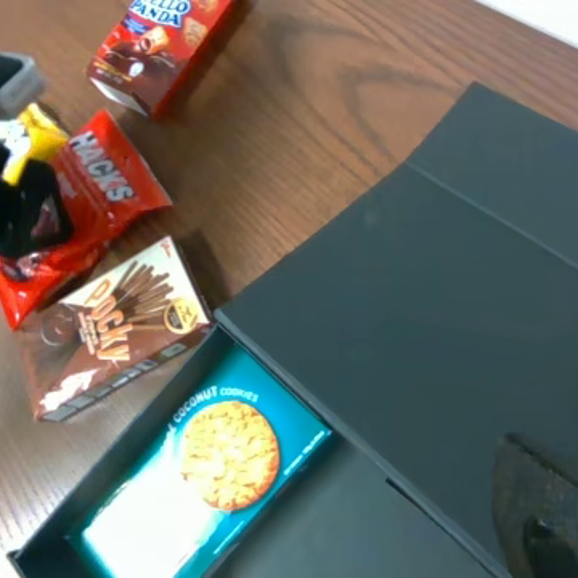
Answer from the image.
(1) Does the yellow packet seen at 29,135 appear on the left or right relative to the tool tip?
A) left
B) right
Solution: A)
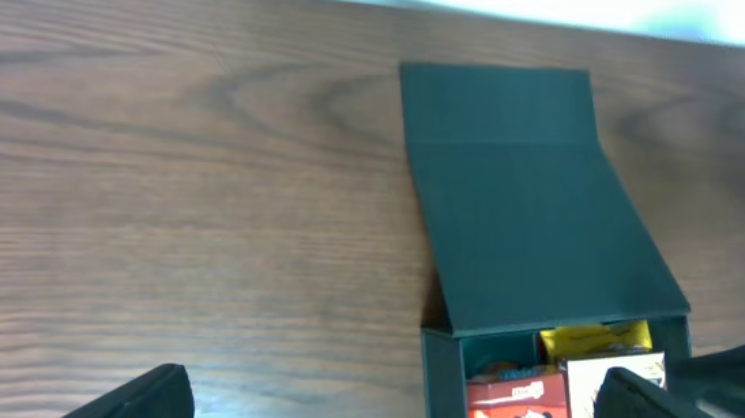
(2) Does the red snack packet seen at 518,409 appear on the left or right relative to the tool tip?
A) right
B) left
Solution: A)
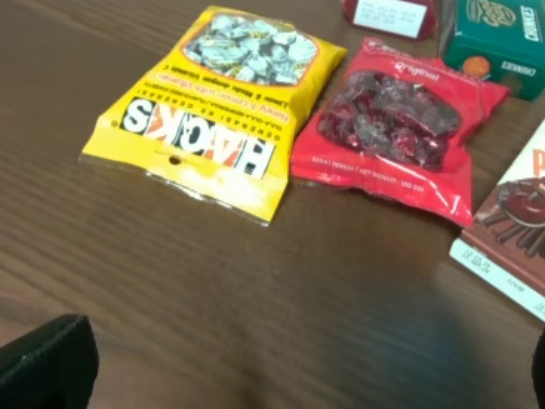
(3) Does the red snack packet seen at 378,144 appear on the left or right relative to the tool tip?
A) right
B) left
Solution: A)
